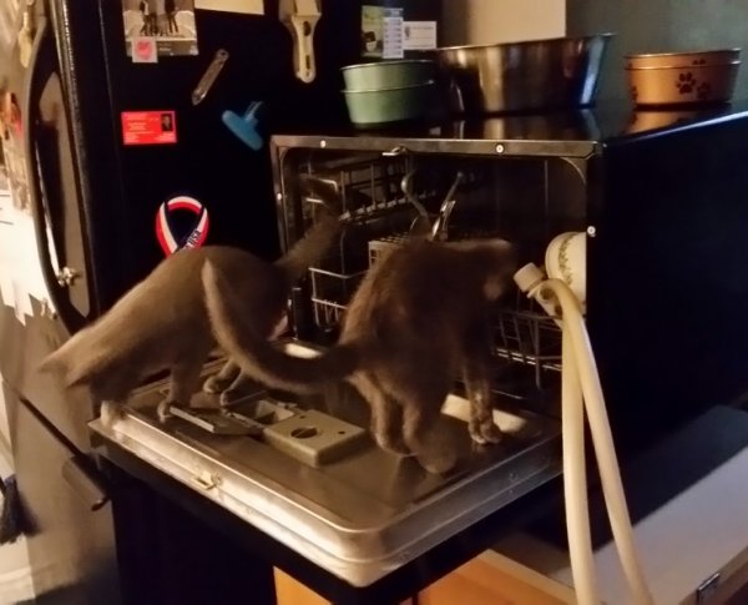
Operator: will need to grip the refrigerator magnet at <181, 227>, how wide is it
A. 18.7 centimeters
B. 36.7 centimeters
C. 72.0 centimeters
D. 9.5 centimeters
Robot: D.
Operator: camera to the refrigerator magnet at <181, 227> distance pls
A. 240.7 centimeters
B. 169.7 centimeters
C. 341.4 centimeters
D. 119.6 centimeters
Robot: A.
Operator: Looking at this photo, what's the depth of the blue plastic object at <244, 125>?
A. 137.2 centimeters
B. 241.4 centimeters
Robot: B.
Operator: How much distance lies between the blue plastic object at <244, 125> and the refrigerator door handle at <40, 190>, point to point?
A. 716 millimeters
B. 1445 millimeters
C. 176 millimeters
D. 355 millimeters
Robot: D.
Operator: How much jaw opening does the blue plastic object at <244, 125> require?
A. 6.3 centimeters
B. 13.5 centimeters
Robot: A.
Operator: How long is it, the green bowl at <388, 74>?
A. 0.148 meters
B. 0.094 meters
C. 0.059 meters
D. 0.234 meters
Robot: A.
